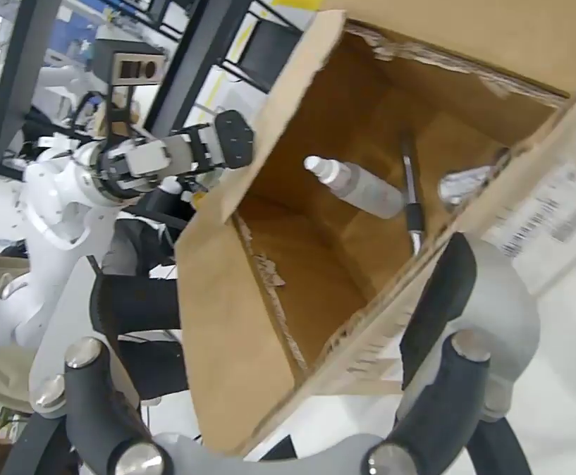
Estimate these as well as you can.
(1) How much farther into the scene does the spot at pixel (x=342, y=75) lie than the spot at pixel (x=483, y=25)? Tell me briefly.
Solution: The gap is 21.9 cm.
(2) How far are the spot at pixel (x=342, y=75) and the white-capped bottle at (x=361, y=190) from each other? Tell me briefly.
Solution: Estimated: 15.7 cm.
(3) What's the distance to the white-capped bottle at (x=361, y=190) from the camera position? Tell me briefly.
Solution: About 37.0 cm.
(4) What's the straight distance from the spot at pixel (x=536, y=378) over to the spot at pixel (x=555, y=452)? Tell me briefly.
Solution: Around 5.2 cm.
(5) Need to know the nearer one: the spot at pixel (x=347, y=421) or the spot at pixel (x=555, y=452). Tell me briefly.
Solution: The spot at pixel (x=555, y=452) is closest.
(6) Tell me the distance from the viewpoint to the spot at pixel (x=246, y=442). Tell me briefly.
Solution: Roughly 26.8 cm.
(7) what is distance between the spot at pixel (x=347, y=421) and the spot at pixel (x=246, y=442)
Tell me briefly.
Solution: I'd say 17.5 cm.
